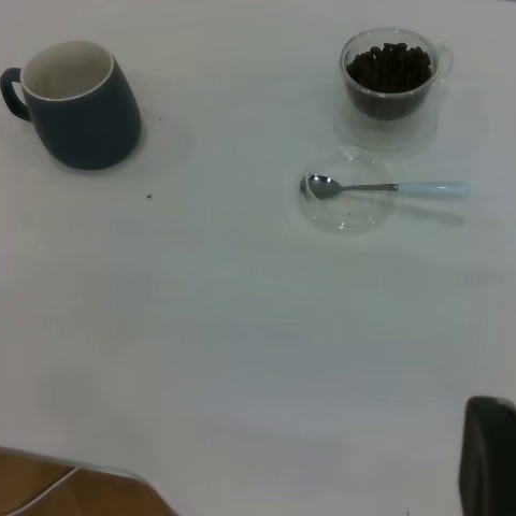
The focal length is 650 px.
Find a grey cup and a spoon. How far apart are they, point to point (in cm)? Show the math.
Grey cup: pixel (81, 113), depth ≈ 54.5 cm
Spoon: pixel (385, 188), depth ≈ 58.2 cm
Difference across the image ≈ 26.4 cm
Depth difference = 58.2 - 54.5 = 3.7 cm
Total distance = sqrt(difference across the image^2 + depth difference^2) = sqrt(26.4^2 + 3.7^2) = 26.7 cm
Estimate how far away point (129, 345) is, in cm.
51.2
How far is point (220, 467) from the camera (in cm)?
46.1
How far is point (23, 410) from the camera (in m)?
0.489
